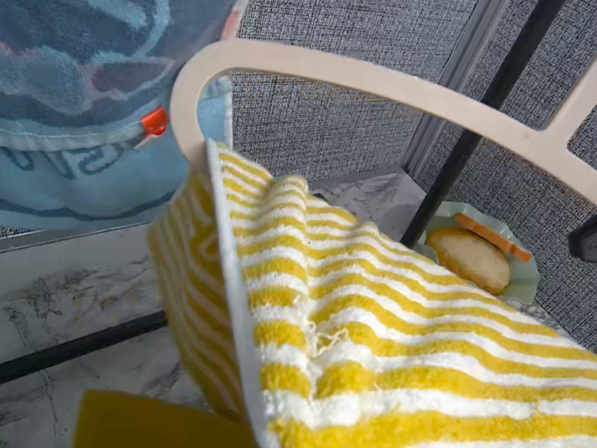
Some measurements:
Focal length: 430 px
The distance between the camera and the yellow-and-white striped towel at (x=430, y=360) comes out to 14.5 cm.
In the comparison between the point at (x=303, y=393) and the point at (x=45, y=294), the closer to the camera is the point at (x=303, y=393).
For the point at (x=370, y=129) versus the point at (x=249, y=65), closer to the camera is the point at (x=249, y=65).
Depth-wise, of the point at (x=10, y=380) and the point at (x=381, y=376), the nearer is the point at (x=381, y=376).
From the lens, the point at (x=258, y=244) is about 15.7 cm away.
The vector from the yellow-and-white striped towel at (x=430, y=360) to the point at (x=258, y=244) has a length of 7.1 cm.
